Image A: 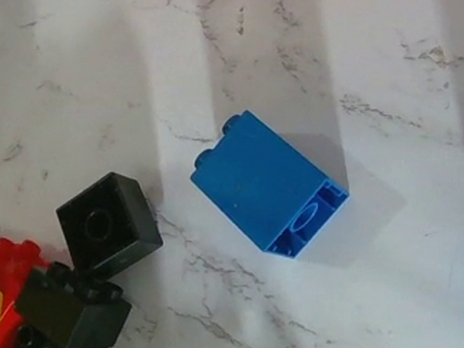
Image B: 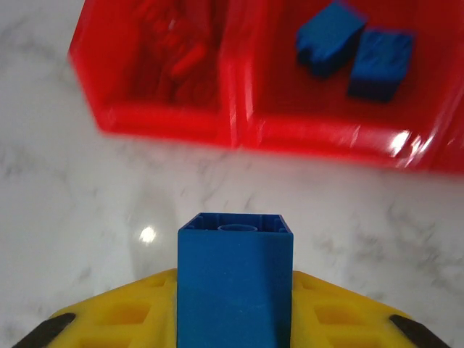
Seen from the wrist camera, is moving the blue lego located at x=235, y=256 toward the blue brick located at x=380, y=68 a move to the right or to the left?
Right
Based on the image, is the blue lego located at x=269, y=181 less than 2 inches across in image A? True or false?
True
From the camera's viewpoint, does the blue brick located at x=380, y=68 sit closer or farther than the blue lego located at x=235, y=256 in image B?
Farther
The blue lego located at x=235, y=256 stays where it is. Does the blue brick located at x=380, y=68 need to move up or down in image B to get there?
Down
